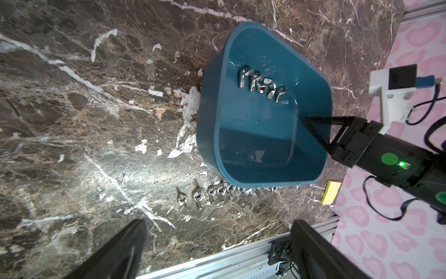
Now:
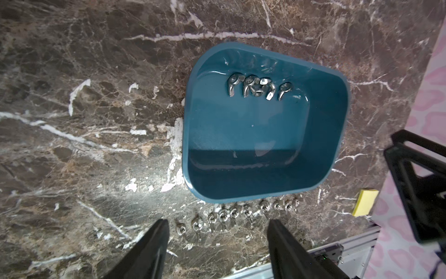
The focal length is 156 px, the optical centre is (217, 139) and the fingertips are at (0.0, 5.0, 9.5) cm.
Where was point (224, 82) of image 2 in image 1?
[236, 73]
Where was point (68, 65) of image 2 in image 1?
[97, 10]
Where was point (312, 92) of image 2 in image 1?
[300, 96]
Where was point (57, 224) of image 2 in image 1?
[59, 179]
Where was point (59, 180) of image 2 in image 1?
[69, 128]
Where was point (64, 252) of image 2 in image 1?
[60, 212]
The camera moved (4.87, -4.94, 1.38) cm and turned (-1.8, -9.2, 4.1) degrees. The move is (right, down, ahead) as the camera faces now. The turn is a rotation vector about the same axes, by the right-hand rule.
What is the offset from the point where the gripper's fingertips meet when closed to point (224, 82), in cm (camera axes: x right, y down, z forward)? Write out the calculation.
Match in image 1: (236, 73)
Lens distortion: small
Corrected for the turn = (236, 73) rotated by (1.8, 9.2, -4.1) degrees = (257, 63)
Parallax in x = 257 - 224 = 33 px
Pixels from centre = 257 - 217 = 40 px
Depth = (focal length * move right - pixels from centre * move ahead) / parallax = (156 * 4.87 - 40 * 1.38) / 33 = (759.72 - 55.2) / 33 = 704.52 / 33 = 21.3 cm
Right of the camera: about 1.0 cm
Down from the camera: about -7.2 cm
Offset = (right, down, depth) - fingertips = (1.0, -7.2, 21.3) - (0.0, 5.0, 9.5) = (1.0, -12.2, 11.8) cm
Between the fingers? no
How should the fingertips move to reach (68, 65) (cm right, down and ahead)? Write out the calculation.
Match in image 1: (97, 10)
Lens distortion: small
Corrected for the turn = (97, 10) rotated by (1.8, 9.2, -4.1) degrees = (123, 23)
Parallax in x = 123 - 68 = 55 px
Pixels from centre = 123 - 217 = -94 px
Depth = (focal length * move right - pixels from centre * move ahead) / parallax = (156 * 4.87 - (-94) * 1.38) / 55 = (759.72 - (-129.72)) / 55 = 889.44 / 55 = 16.2 cm
Right of the camera: about -15.6 cm
Down from the camera: about -7.2 cm
Offset = (right, down, depth) - fingertips = (-15.6, -7.2, 16.2) - (0.0, 5.0, 9.5) = (-15.6, -12.2, 6.7) cm
Between the fingers? no
